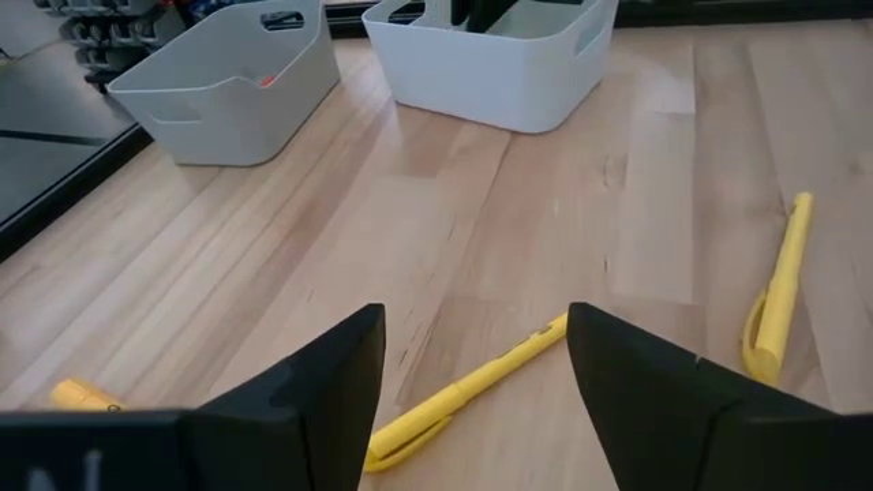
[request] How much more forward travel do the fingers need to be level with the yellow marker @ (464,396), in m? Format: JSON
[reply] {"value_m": 0.080}
